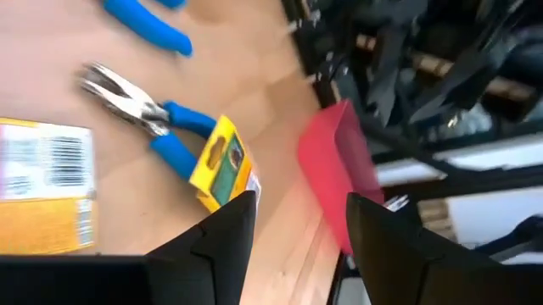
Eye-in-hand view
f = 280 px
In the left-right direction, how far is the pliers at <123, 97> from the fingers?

4.6in to the left

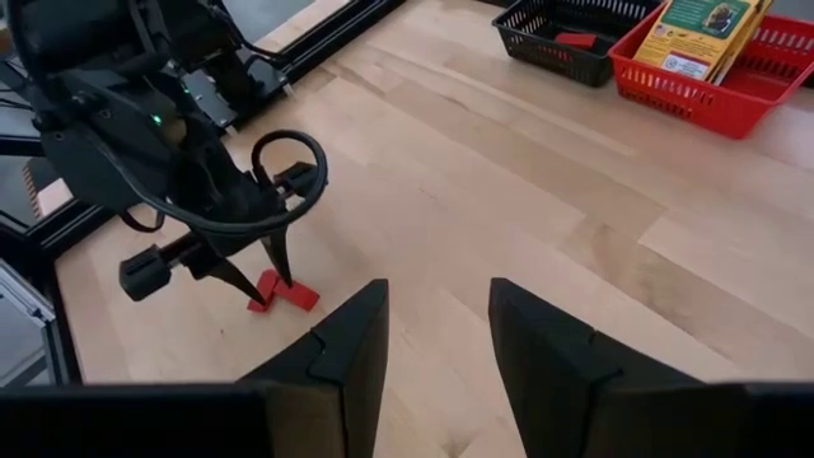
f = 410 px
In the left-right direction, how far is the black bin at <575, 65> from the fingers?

7.2in to the right

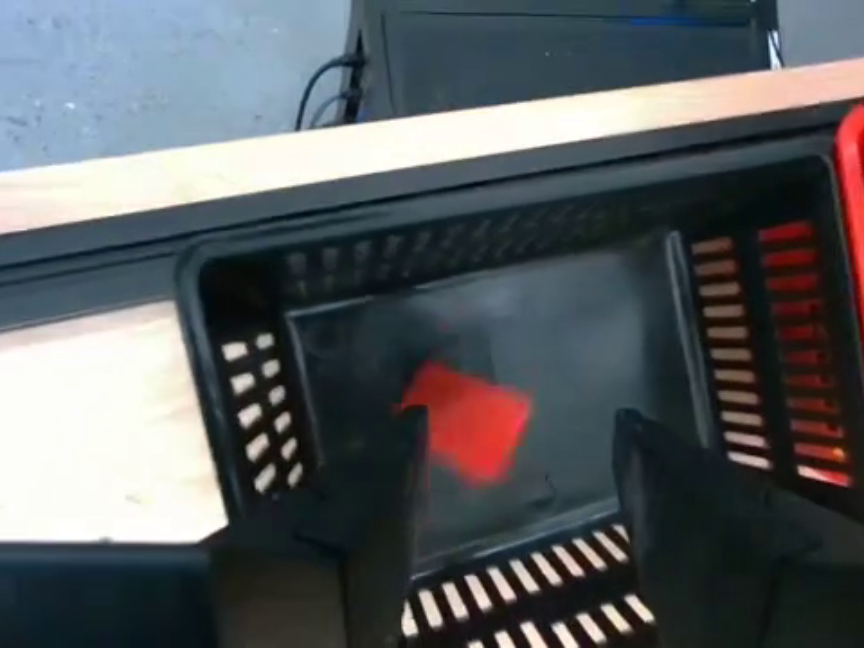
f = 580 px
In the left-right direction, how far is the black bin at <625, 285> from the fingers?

1.6in to the right

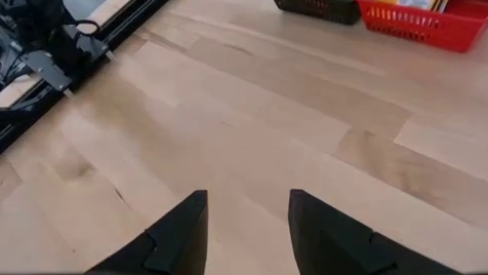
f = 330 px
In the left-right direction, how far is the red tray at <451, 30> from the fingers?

9.9in to the right

